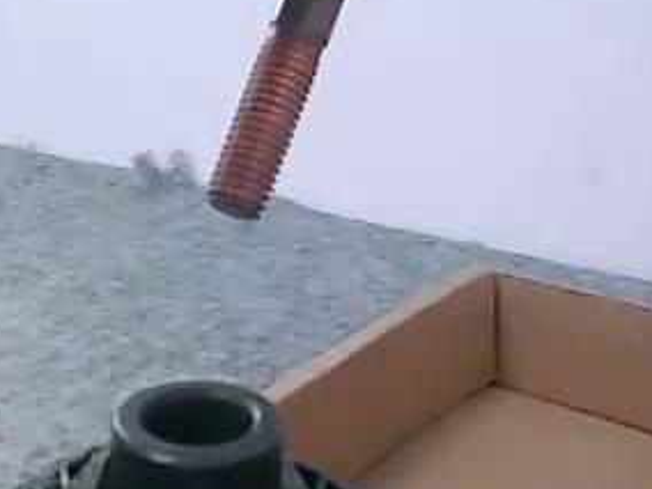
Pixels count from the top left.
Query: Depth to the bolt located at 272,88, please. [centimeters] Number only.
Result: 11.3
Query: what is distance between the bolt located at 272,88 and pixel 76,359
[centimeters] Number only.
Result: 24.6
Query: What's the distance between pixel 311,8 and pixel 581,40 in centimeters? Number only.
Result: 32.4
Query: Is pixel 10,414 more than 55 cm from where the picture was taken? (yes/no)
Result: no
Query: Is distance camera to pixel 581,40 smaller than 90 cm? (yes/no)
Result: yes
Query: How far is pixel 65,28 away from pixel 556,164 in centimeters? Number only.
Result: 26.4
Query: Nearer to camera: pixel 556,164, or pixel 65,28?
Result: pixel 556,164
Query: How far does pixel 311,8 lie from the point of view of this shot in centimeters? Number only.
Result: 11.5
